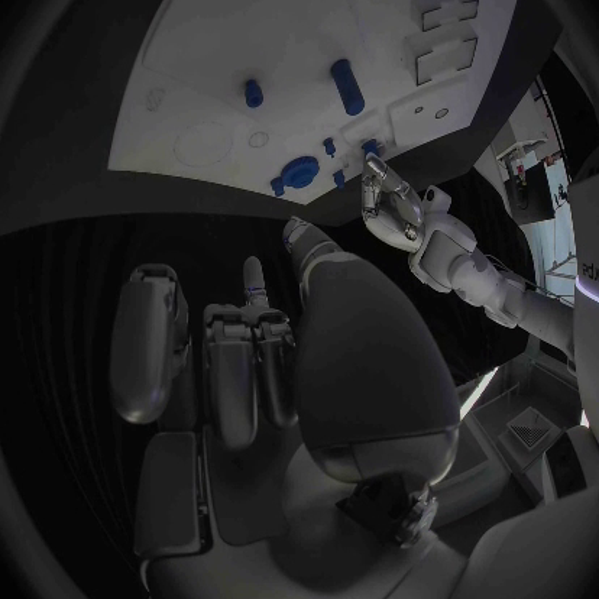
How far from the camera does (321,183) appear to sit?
1.184 feet

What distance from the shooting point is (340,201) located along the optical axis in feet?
1.717

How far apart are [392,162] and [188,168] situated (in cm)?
38.4

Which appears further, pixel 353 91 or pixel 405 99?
pixel 405 99

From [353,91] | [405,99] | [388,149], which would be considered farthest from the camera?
[388,149]

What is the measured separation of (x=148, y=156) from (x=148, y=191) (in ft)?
0.208

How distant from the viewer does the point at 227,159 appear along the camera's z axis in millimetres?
202

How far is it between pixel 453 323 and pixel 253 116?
1.268 m

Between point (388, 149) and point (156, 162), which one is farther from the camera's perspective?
point (388, 149)

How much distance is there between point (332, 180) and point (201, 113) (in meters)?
0.289

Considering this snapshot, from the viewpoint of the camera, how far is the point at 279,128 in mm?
165

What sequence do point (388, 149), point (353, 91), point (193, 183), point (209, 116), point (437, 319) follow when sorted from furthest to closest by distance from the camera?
point (437, 319), point (388, 149), point (193, 183), point (209, 116), point (353, 91)

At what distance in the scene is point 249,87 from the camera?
106 mm

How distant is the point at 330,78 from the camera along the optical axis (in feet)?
0.393

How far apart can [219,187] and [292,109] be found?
15.8 cm

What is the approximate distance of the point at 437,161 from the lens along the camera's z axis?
37.1cm

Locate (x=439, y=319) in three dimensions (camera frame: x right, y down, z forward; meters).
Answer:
(0.811, 0.102, 0.958)

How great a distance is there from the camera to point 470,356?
92.3 centimetres

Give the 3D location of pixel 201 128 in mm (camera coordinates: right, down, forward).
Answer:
(-94, -130, 142)

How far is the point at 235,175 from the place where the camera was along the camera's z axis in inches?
9.50

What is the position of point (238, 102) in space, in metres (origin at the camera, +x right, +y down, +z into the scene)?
(-0.050, -0.126, 0.119)

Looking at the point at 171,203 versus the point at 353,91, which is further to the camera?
the point at 171,203

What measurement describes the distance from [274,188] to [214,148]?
0.411 ft
